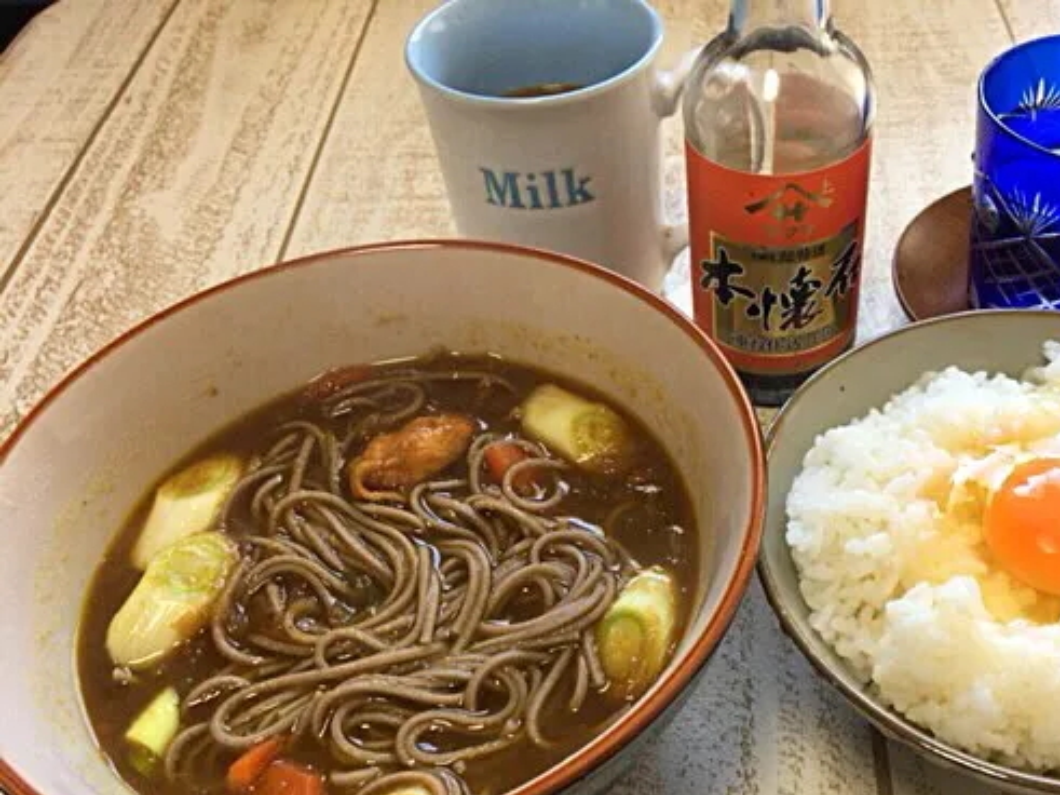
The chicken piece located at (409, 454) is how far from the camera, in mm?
Around 422 millimetres

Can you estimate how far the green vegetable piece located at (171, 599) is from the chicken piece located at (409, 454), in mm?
Around 73 millimetres

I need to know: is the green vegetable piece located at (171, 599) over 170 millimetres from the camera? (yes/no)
Yes

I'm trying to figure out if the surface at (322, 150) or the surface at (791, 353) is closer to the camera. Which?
The surface at (791, 353)

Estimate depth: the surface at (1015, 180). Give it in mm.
Around 439 millimetres

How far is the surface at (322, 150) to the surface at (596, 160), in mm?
Around 179 millimetres

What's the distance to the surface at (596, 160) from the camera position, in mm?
Around 446 millimetres

